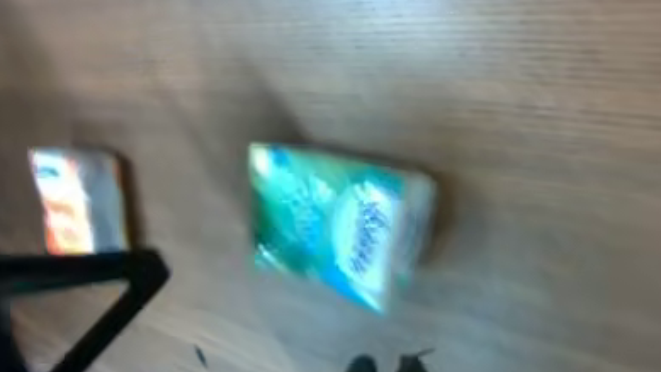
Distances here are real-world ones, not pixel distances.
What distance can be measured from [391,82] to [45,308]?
1.250ft

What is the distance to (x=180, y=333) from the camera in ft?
1.155

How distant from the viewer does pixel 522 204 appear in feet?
0.626

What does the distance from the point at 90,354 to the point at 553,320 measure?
16.9 centimetres

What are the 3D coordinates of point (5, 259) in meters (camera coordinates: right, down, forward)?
(-0.115, 0.026, 0.208)

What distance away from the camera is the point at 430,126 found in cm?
20.4

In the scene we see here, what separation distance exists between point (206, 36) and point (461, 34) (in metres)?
0.129

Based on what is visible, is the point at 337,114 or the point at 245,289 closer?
the point at 337,114

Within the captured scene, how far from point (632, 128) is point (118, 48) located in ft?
0.848

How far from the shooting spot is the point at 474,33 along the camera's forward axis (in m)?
0.184

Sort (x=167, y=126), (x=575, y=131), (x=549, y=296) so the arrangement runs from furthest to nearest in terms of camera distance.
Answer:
(x=167, y=126)
(x=549, y=296)
(x=575, y=131)

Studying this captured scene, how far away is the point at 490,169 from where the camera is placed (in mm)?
195

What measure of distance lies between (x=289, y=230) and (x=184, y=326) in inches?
6.42

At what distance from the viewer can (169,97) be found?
29.3cm

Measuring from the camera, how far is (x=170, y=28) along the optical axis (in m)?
0.276

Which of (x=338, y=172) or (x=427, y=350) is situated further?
(x=427, y=350)

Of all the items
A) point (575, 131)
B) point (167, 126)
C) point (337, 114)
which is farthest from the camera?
point (167, 126)

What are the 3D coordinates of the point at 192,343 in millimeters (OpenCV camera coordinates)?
(-83, 96, 347)

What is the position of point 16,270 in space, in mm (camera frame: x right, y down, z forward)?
(-111, 30, 207)

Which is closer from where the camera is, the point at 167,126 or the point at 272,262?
the point at 272,262

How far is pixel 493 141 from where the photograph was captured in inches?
7.51

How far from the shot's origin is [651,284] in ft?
0.561

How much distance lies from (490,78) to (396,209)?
55mm
